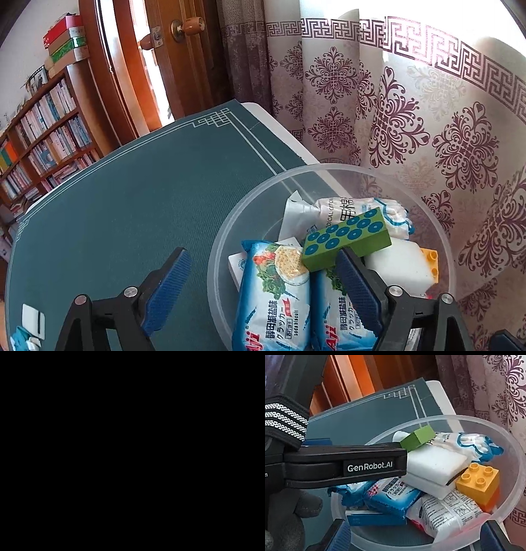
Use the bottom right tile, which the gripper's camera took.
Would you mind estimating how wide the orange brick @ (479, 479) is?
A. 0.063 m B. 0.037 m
B.
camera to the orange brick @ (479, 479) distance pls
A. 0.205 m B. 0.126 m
A.
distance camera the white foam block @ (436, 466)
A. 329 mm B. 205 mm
B.
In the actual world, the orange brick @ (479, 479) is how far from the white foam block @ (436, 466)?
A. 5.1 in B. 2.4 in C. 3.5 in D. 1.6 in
D.
